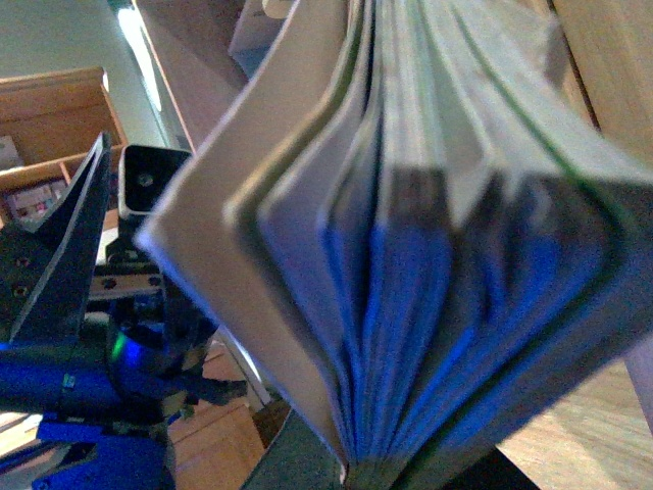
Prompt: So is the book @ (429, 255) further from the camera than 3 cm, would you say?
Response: Yes.

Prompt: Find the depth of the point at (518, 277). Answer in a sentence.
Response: Judging by eye, the point at (518, 277) is 6.0 cm from the camera.

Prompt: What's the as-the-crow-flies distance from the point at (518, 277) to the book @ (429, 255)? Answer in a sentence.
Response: As the crow flies, the point at (518, 277) to the book @ (429, 255) is 1.4 cm.

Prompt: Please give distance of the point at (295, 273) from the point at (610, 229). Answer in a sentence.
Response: The 3D distance between the point at (295, 273) and the point at (610, 229) comes to 4.6 cm.

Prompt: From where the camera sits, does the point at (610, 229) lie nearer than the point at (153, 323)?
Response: Yes.

